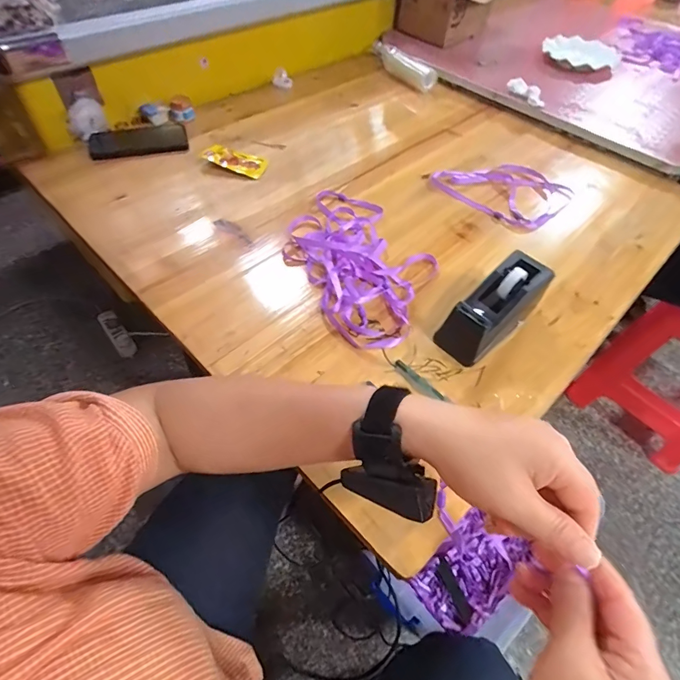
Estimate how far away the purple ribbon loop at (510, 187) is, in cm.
72.5
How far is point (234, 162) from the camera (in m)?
0.70
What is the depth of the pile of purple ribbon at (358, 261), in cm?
58.4
